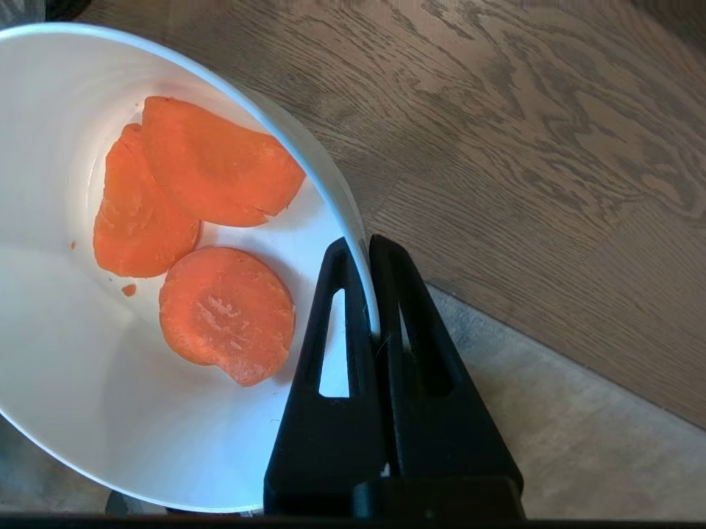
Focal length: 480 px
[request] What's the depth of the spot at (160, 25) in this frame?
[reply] About 56.3 cm
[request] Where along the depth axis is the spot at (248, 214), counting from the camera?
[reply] About 12.8 cm
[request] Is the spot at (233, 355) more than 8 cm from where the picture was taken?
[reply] Yes
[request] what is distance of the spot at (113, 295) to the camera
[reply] About 15.4 cm
